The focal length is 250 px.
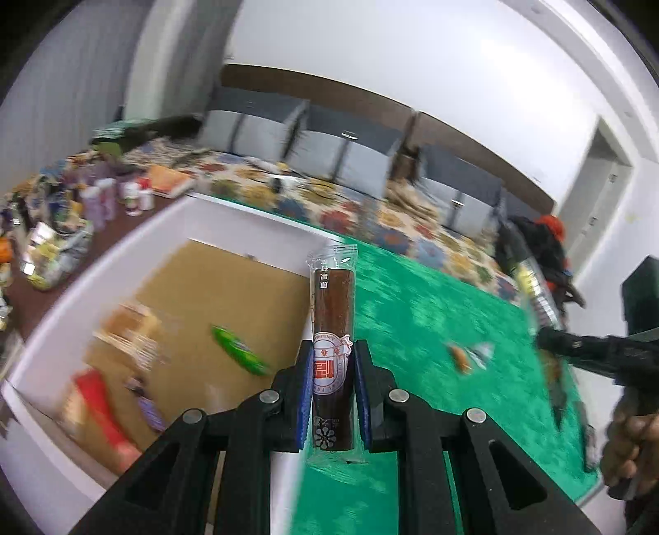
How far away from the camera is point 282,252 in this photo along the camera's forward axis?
0.47 m

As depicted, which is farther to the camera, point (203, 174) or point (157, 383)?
point (203, 174)

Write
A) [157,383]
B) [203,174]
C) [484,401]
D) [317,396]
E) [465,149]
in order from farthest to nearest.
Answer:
[465,149] → [203,174] → [484,401] → [157,383] → [317,396]

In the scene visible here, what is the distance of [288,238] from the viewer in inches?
17.69

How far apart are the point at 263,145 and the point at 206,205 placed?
0.97m

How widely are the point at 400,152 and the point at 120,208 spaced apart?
141.2 centimetres

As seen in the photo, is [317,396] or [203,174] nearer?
[317,396]

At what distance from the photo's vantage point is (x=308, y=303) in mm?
451

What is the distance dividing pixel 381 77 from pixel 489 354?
59.87 inches

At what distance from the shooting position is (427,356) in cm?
44.8

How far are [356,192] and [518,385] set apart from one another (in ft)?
3.67

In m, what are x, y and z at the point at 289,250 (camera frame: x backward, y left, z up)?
(-0.463, 0.079, 0.058)

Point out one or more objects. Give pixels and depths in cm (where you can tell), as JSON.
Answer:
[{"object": "brown stick", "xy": [333, 317], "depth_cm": 11.3}, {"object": "white box", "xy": [103, 272]}, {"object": "green worktop", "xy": [412, 313], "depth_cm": 53.5}]

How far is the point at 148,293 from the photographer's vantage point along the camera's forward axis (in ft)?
1.11

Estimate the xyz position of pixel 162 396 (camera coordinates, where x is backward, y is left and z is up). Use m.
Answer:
(-0.239, 0.211, -0.141)

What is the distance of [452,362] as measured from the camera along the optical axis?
45.4cm

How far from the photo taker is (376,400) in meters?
0.08

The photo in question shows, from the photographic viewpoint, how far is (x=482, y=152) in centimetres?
123.4
